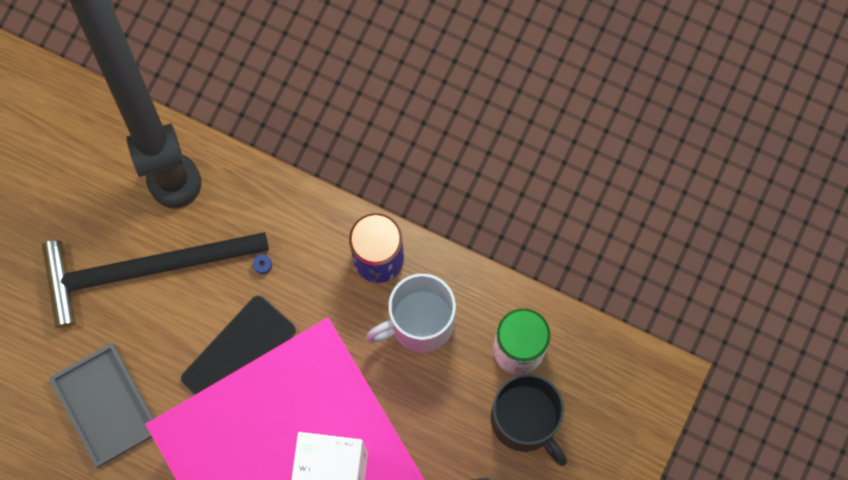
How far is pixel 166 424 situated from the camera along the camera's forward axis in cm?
187.6

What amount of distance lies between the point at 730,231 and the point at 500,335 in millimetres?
1125

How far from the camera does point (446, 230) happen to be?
3.023 meters

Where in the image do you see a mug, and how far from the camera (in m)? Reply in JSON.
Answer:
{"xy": [528, 415], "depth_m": 2.102}

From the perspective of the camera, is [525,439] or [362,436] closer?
[362,436]

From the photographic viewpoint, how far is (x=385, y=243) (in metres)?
2.031

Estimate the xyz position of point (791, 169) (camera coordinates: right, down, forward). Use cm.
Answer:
(67.8, -13.0, 304.4)

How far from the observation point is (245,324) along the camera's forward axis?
212.5 centimetres

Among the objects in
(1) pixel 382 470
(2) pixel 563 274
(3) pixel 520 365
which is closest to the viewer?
(1) pixel 382 470

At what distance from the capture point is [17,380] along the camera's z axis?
2120 mm

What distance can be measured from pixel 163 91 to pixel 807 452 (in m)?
1.348

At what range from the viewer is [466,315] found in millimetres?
2134

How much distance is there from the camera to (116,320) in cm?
213.6

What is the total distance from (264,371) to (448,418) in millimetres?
315

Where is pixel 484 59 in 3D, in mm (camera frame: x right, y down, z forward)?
(113, -339, 3093)

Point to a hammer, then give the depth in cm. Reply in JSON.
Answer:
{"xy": [132, 268], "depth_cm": 212.5}

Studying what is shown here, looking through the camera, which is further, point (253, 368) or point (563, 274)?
point (563, 274)

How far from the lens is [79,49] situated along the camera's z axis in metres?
3.102

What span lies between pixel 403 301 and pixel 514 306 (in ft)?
0.472
